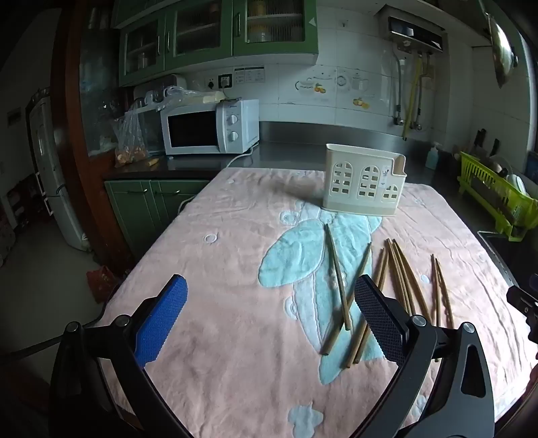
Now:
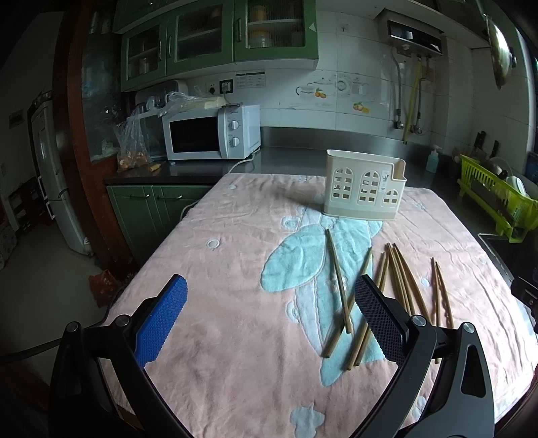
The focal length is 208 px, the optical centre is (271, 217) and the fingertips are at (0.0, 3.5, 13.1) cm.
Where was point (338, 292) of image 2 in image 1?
[337, 288]
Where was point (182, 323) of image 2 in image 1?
[180, 321]
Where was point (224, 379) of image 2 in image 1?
[220, 378]
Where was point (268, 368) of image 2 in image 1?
[266, 366]
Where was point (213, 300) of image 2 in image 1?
[210, 297]
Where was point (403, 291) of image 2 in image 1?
[403, 287]
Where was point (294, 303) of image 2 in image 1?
[292, 299]
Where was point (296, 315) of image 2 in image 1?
[295, 311]
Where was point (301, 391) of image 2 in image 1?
[300, 390]
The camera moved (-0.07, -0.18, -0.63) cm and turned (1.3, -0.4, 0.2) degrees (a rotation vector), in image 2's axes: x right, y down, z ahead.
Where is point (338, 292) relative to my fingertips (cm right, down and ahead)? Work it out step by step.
Match in image 1: (337, 288)
Lens distortion: small
With the camera's turn undone = (337, 288) rotated by (-1.3, 0.4, -0.2) degrees = (339, 293)
Disparity in x = 339 - 338 = 1 px, too small to triangulate
Depth by eye ≈ 29.1 cm
Right of the camera ≈ 10.3 cm
Down from the camera ≈ 11.4 cm
Offset = (right, down, depth) - fingertips = (10.3, 11.4, 29.1) - (0.0, 3.5, 13.1) = (10.3, 7.9, 16.0) cm
If I closed now, would that point be between the fingertips? no
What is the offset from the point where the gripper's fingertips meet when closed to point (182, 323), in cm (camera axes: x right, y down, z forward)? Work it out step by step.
Match in image 1: (180, 321)
Lens distortion: too large to triangulate
Depth by eye ≈ 24.0 cm
Right of the camera ≈ -12.2 cm
Down from the camera ≈ 14.4 cm
Offset = (right, down, depth) - fingertips = (-12.2, 14.4, 24.0) - (0.0, 3.5, 13.1) = (-12.2, 10.9, 10.9) cm
If I closed now, would that point be between the fingertips? no
